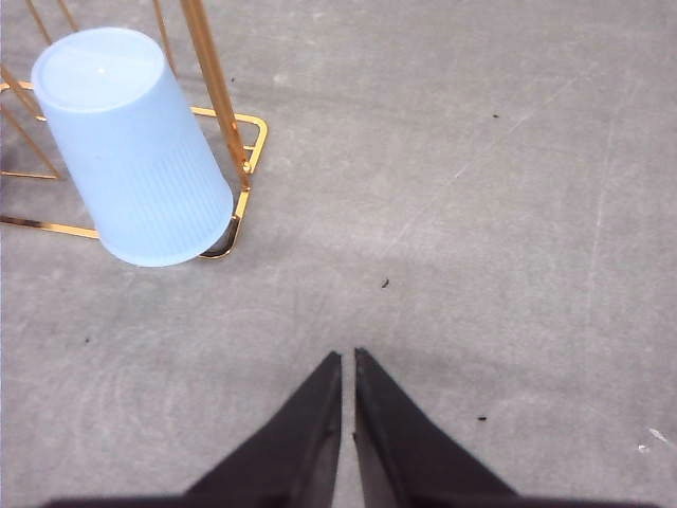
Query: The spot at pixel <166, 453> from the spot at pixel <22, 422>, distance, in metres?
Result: Roughly 0.088 metres in a straight line.
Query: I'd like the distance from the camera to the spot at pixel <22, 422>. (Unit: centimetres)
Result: Roughly 28.0 centimetres from the viewpoint.
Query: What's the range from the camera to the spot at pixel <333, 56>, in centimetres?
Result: Estimated at 43.1 centimetres.
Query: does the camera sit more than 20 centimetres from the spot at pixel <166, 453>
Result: Yes
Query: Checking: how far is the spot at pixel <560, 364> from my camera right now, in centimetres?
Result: Its depth is about 30.4 centimetres.
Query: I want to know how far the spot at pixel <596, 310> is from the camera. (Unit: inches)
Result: 12.7 inches or so.
